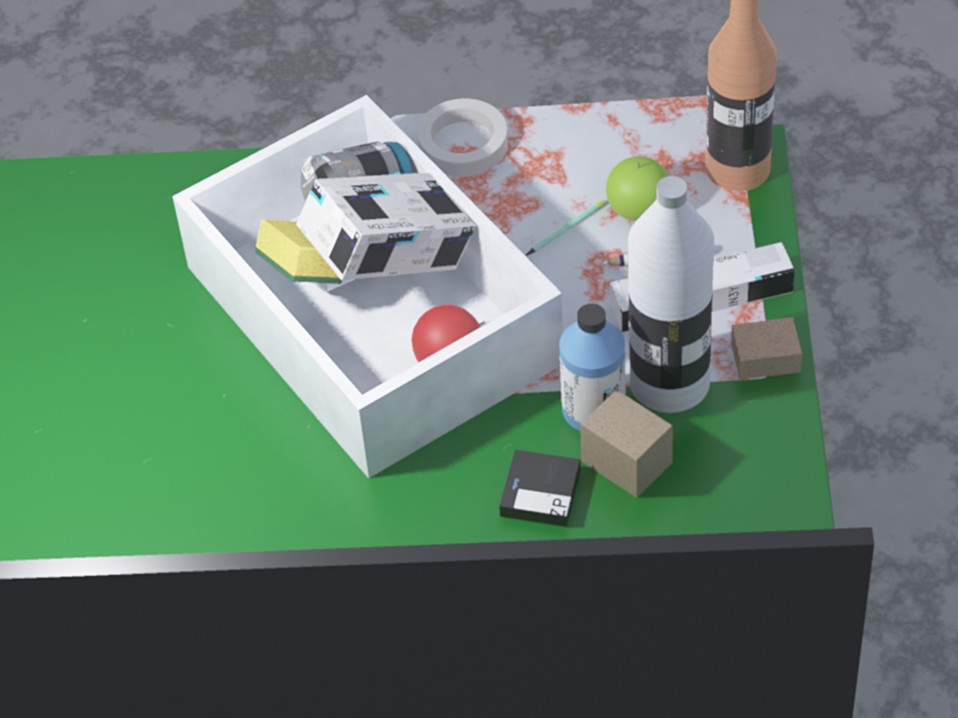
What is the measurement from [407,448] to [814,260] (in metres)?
1.223

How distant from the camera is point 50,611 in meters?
2.383

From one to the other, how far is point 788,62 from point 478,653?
1.762 metres

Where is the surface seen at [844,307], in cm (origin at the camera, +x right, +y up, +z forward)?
(54.0, 7.7, 362.1)

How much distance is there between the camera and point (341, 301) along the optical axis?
2.782 meters

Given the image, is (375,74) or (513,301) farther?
(375,74)

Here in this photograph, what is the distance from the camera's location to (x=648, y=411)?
2.579 m

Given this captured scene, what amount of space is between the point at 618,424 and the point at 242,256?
0.530 m

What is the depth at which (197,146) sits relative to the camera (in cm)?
390.2

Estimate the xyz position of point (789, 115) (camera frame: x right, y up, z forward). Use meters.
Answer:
(0.491, 0.386, 3.876)

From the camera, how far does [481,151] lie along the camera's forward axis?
289.0 cm

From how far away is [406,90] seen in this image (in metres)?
3.957

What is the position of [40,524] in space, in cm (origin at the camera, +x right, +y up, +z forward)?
(-46.7, -17.7, 261.0)

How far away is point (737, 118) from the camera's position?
276.8cm

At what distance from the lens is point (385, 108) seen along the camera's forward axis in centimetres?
393.3

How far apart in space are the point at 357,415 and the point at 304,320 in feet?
0.835

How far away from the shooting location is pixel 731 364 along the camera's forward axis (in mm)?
2698

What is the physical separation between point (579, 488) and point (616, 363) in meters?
0.142

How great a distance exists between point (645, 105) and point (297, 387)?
0.590 meters

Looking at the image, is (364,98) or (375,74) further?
(375,74)
